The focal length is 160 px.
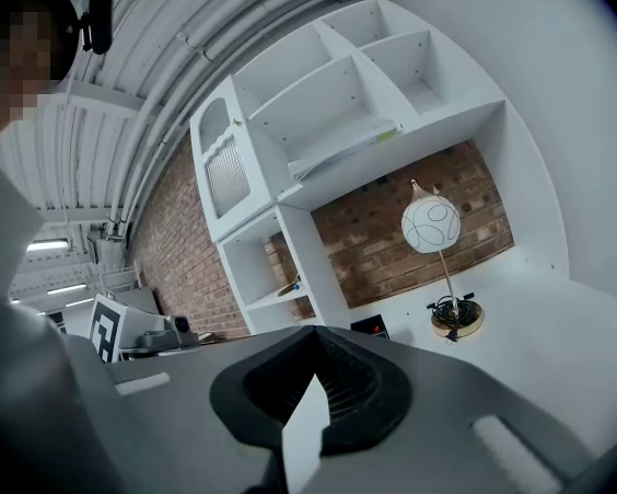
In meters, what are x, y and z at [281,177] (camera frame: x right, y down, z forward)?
(-0.091, -0.230, 0.527)

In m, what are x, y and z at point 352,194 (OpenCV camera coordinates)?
(0.180, -0.214, 0.641)

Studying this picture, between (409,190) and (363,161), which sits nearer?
(363,161)

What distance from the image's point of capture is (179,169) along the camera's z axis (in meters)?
1.191

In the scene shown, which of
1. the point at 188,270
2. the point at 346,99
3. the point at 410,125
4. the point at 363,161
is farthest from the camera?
the point at 188,270

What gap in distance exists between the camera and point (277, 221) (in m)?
0.557

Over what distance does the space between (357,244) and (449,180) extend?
44.6cm

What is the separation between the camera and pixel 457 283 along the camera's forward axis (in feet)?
1.462

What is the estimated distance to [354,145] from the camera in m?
0.312

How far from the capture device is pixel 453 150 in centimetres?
45.2

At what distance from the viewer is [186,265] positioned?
4.096 feet

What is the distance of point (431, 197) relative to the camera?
0.293 meters

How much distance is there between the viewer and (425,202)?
11.59 inches

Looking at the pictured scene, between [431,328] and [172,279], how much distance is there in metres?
2.036

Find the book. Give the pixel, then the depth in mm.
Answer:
(342, 151), 322 mm

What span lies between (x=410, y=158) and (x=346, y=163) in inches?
10.57

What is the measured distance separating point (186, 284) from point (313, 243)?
137.0 cm

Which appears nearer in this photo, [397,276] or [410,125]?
[410,125]
